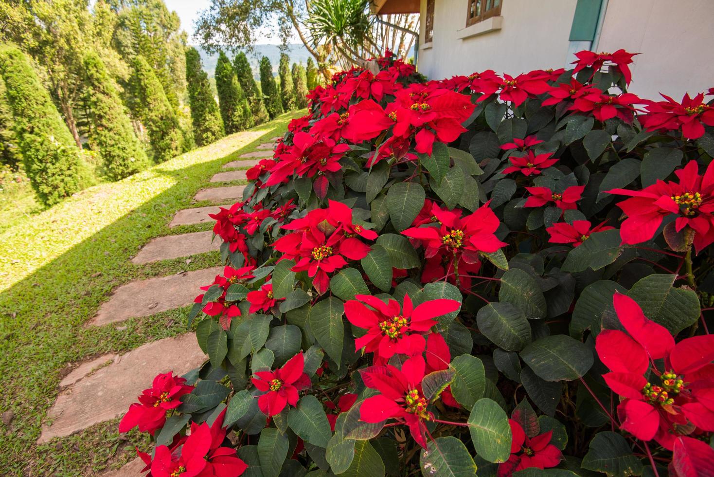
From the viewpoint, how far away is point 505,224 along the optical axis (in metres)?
0.98

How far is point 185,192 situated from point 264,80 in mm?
10831

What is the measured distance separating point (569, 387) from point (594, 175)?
59 cm

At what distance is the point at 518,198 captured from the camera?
1012mm

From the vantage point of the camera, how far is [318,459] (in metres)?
0.61

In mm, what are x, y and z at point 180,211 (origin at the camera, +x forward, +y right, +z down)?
(3809, -1986, -303)

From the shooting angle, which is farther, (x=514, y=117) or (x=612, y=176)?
(x=514, y=117)

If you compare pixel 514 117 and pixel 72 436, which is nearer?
pixel 514 117

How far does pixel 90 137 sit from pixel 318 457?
11.1 m

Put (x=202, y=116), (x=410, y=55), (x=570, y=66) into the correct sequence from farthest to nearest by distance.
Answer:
(x=410, y=55) > (x=202, y=116) > (x=570, y=66)

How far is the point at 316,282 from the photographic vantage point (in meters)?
0.64

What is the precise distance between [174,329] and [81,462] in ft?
2.48

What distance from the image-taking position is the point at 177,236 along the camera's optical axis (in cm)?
324

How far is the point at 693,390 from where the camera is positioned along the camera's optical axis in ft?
1.22

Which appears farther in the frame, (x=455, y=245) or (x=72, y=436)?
(x=72, y=436)

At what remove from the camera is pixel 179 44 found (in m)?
26.8

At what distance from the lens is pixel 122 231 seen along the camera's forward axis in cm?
343

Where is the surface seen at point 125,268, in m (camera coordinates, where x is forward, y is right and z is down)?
(2.78, -1.90, 0.25)

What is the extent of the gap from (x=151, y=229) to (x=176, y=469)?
3.41 m

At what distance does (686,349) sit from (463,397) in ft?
0.90

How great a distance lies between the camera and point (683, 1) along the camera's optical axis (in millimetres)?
1249

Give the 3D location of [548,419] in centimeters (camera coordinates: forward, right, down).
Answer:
(57, 32, 30)

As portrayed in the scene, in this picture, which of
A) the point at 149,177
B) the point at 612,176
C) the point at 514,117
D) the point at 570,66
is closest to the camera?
the point at 612,176
